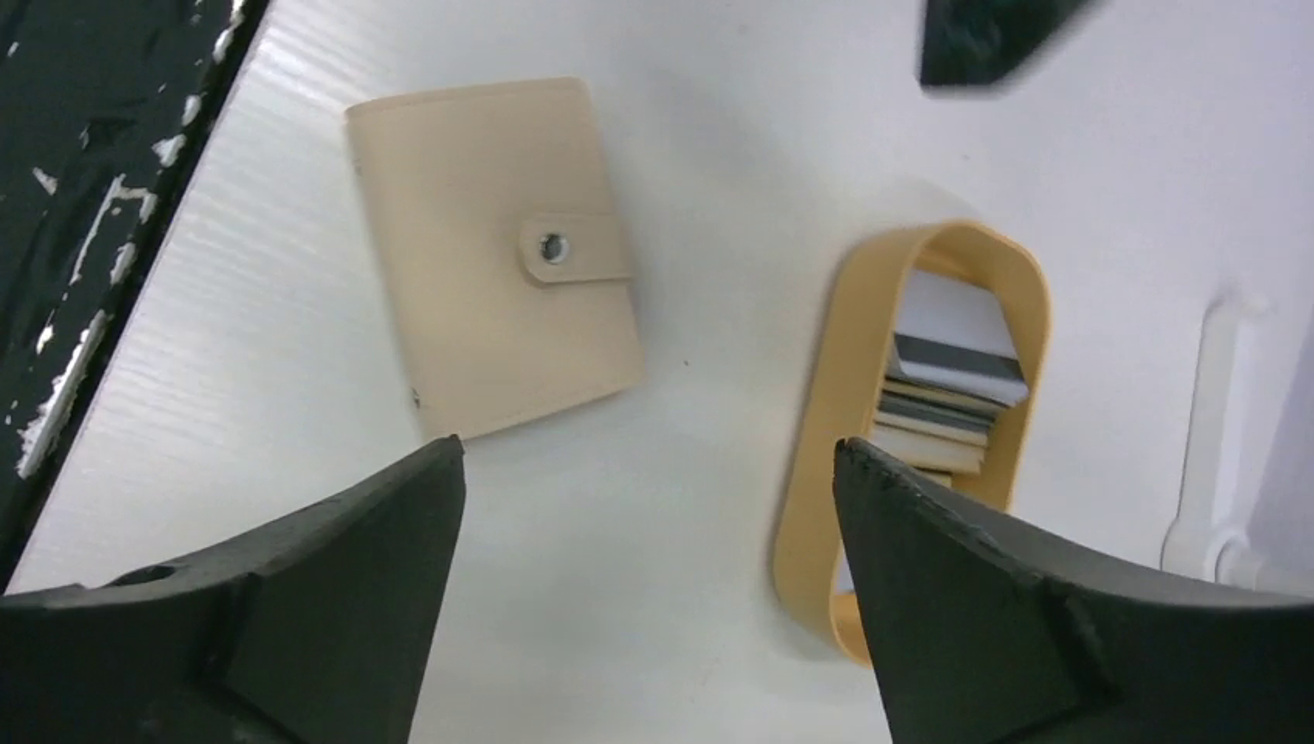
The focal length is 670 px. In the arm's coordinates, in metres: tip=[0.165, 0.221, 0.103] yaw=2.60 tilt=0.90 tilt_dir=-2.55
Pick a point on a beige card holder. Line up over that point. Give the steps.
Beige card holder: pixel (481, 166)
Spot straight below the gripper: (535, 404)
Gap right in the picture ≈ -0.016 m
Gap up in the picture ≈ 0.075 m
Picture right, in the arm's axes = (cos(yaw), sin(yaw)) = (cos(2.60), sin(2.60)) = (-0.857, 0.516)
Picture up, in the arm's axes = (-sin(yaw), cos(yaw)) = (-0.516, -0.857)
Move = gap right · picture right + gap up · picture up = -0.016 · (-0.857, 0.516) + 0.075 · (-0.516, -0.857) = (-0.025, -0.073) m
New position = tip + move = (0.165, 0.221) + (-0.025, -0.073) = (0.140, 0.148) m
Distance to move = √((-0.025)² + (-0.073)²) = 0.077 m
Lined up before the move (within 0.02 m)? 0.077 ≥ 0.02, so no
